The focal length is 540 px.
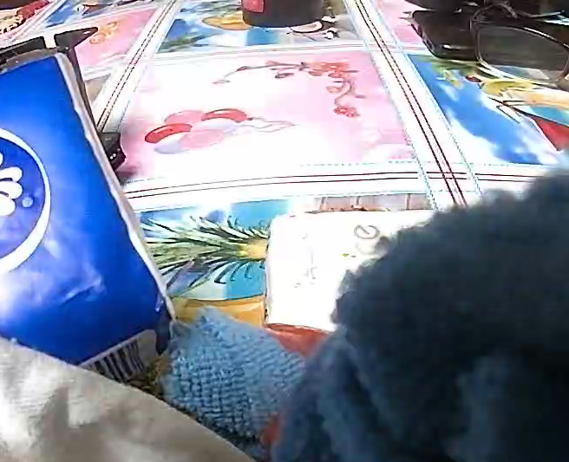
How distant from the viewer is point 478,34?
0.288m

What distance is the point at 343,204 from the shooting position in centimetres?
19.1

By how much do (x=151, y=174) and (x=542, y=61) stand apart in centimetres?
24.3

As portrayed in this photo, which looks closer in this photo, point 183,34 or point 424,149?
point 424,149

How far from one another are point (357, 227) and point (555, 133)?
0.481 feet

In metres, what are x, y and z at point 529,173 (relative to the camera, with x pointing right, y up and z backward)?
(0.100, 0.028, -0.206)

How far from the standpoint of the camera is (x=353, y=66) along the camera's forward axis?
11.46 inches

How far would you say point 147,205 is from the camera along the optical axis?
19.9cm

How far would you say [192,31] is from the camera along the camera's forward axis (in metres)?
0.361

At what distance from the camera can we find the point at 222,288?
6.43 inches

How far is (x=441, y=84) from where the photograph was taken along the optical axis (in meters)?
0.272

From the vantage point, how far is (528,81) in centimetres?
28.2

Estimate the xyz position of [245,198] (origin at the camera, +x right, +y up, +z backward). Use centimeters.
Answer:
(-1.4, 1.2, -19.7)

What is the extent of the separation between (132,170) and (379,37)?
19.5cm

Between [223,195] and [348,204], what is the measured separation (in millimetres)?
46

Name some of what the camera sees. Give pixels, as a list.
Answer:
- light blue cloth [232, 368]

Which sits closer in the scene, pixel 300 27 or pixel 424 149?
pixel 424 149

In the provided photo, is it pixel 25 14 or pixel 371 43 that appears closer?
pixel 371 43
